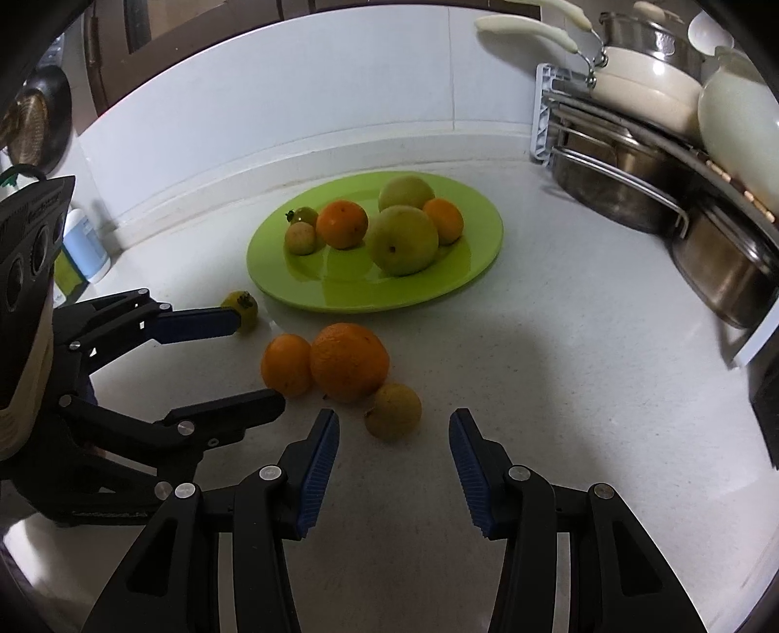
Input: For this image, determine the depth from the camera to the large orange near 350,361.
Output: approximately 13.5cm
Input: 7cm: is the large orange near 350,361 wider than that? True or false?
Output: false
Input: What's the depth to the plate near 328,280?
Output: approximately 21.4cm
